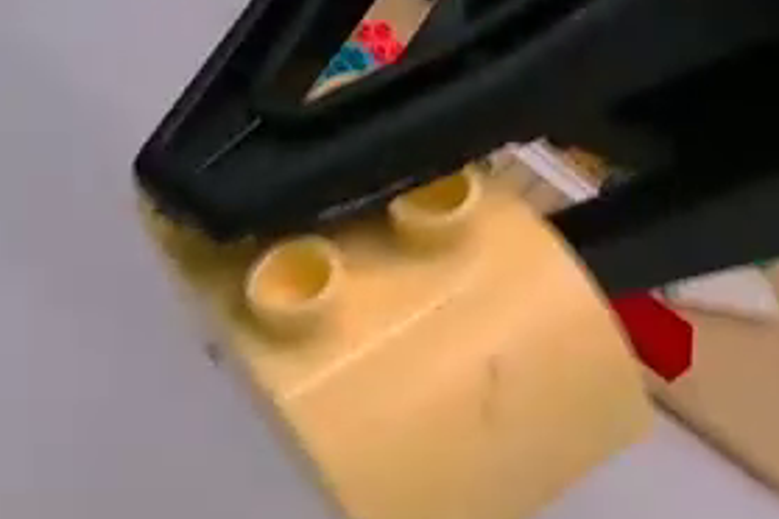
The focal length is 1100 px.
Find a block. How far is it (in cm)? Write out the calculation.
Location: (464, 386)
Opposite edges: (273, 417), (549, 223)
Size in the image = sqrt((549 - 273)**2 + (417 - 223)**2) = 337 px
Real size ~ 3.2 cm
Distance from the camera = focal length * real size / size in the image = 1100 * 3.2 / 337 = 10.4 cm
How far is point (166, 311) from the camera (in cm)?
40.3
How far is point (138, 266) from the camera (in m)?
0.407
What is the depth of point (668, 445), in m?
0.539
